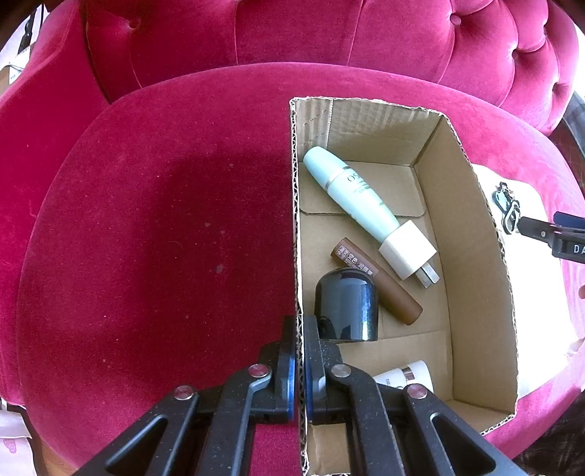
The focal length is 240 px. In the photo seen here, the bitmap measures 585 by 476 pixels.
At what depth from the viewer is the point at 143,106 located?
273 mm

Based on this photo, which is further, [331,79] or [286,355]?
[331,79]

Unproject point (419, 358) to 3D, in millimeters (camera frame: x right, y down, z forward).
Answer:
(88, 81, 138)

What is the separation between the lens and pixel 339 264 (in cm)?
16.3

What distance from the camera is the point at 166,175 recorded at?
20.8 centimetres

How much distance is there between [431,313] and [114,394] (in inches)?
9.85

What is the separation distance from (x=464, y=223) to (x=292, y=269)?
0.126 meters

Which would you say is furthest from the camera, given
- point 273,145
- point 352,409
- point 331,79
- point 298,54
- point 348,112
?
point 298,54

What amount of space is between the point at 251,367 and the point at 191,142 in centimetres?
22.9

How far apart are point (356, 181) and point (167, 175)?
6.75 inches

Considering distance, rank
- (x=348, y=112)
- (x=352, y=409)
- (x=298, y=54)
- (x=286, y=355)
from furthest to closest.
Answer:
1. (x=298, y=54)
2. (x=348, y=112)
3. (x=286, y=355)
4. (x=352, y=409)

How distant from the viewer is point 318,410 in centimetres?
5.9

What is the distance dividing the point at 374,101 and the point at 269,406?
0.183 m

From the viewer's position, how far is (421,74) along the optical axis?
325 mm

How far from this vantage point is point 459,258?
0.466 ft

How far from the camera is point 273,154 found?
216 mm

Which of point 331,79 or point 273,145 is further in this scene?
point 331,79

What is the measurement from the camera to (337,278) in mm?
132

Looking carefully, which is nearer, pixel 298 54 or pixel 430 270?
pixel 430 270

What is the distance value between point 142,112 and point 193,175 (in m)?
0.181

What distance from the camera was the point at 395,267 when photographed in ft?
0.502

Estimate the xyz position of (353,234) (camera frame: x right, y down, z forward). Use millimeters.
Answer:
(45, -3, 178)

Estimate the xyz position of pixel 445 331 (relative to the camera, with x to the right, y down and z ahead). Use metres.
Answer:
(0.113, 0.066, 0.145)
